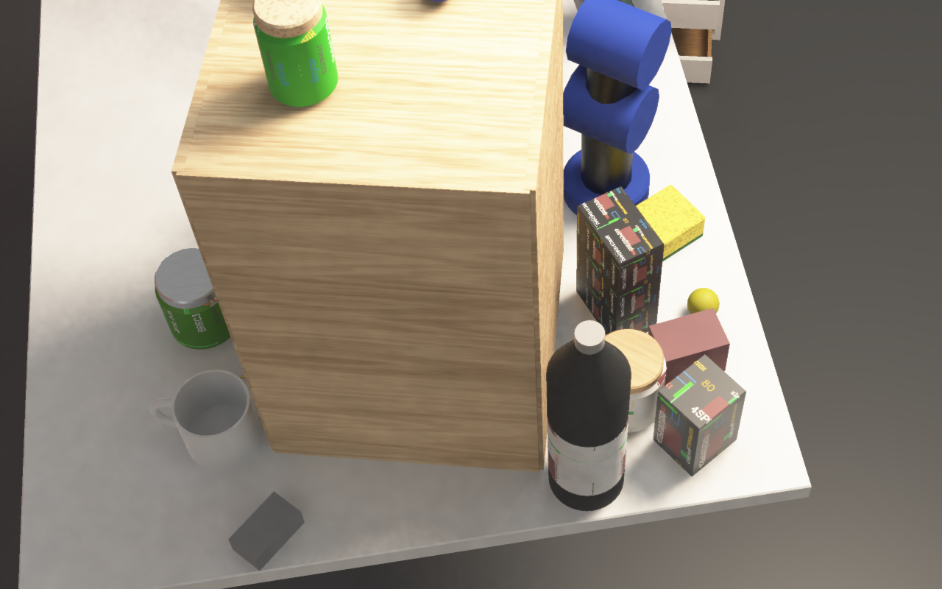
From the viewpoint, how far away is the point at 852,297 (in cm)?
290.9

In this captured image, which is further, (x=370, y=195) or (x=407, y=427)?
(x=407, y=427)

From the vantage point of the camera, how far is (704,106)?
3.214 meters

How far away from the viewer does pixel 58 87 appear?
6.789ft

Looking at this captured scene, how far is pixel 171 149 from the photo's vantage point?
1992 mm

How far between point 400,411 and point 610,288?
293 millimetres

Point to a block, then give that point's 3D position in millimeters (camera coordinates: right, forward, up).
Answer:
[266,531], at (-231, 1627, -268)

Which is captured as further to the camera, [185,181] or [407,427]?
[407,427]

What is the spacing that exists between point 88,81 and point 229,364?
54.7cm

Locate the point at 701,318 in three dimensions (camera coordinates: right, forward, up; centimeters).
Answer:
(27.5, 171.4, -2.9)

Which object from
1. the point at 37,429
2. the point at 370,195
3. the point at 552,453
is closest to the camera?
the point at 370,195

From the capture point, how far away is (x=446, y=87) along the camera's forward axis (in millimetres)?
1320

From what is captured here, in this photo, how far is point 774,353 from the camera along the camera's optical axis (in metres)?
2.845

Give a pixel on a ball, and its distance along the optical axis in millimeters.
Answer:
(703, 300), 1758 millimeters

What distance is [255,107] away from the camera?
132.0 centimetres

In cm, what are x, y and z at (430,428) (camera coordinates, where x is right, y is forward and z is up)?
(-4.6, 162.3, -15.2)

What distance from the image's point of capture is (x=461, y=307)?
140.8cm

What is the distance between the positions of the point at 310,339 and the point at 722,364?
1.732 feet

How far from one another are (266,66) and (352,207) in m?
0.148
